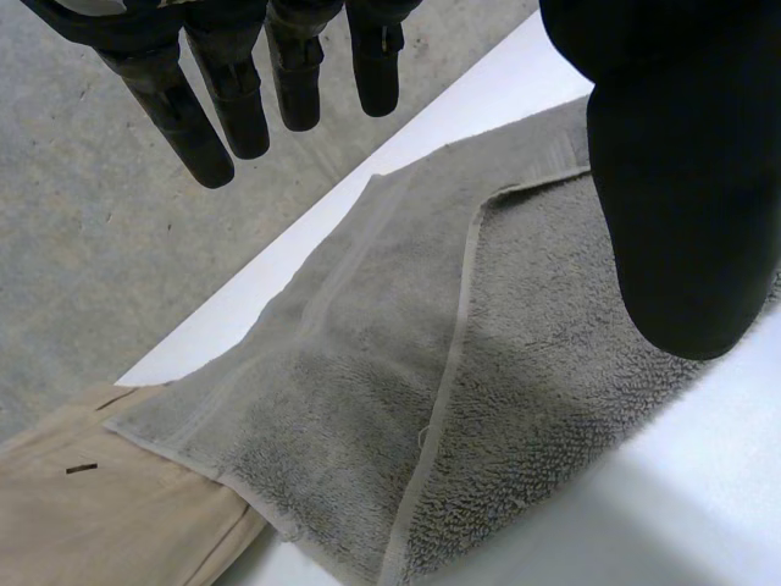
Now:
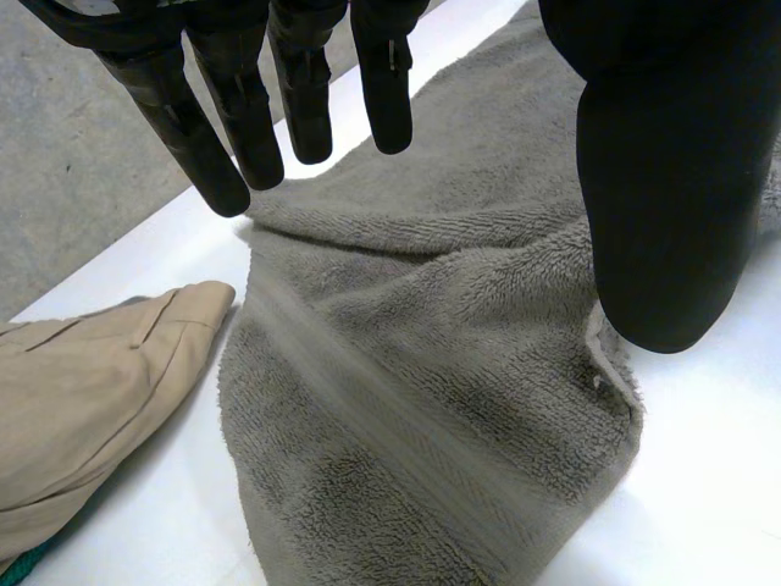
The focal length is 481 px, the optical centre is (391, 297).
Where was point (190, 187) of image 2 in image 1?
[282, 235]
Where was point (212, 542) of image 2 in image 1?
out of view
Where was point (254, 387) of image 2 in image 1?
[369, 491]
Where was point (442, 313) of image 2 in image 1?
[602, 402]
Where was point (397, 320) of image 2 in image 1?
[540, 408]
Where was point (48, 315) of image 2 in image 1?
[154, 373]
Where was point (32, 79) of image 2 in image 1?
[137, 147]
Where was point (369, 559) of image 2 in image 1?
out of view
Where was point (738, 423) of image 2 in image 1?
out of view
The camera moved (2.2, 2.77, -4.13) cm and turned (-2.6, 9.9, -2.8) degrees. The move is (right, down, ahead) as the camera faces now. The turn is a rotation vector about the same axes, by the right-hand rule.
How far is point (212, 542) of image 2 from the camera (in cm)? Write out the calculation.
Same point in image 1: out of view, so can't triangulate
Depth ~ 22.1 cm
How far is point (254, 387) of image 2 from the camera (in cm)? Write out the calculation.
Same point in image 1: (369, 491)
Lens distortion: small
Corrected for the turn = (369, 491) rotated by (2.6, -9.9, 2.8) degrees = (276, 467)
Shift in y = 467 - 387 = 80 px
Pixels from centre = 467 - 297 = 170 px
Depth = (focal length * move down - pixels from centre * move ahead) / shift = (481 * 2.77 - 170 * (-4.13)) / 80 = (1332.37 - (-702.1)) / 80 = 2034.47 / 80 = 25.4 cm
